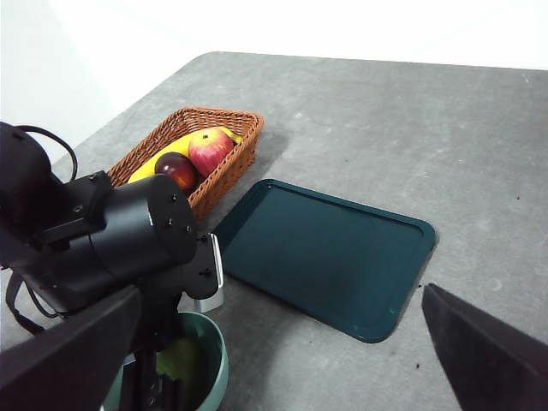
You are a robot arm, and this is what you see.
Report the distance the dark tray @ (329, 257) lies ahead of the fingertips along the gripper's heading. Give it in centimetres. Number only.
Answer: 30.4
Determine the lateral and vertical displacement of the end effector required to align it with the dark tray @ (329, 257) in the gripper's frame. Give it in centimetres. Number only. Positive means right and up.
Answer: 5.8, -15.5
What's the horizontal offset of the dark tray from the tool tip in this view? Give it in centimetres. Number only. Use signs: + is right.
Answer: 5.8
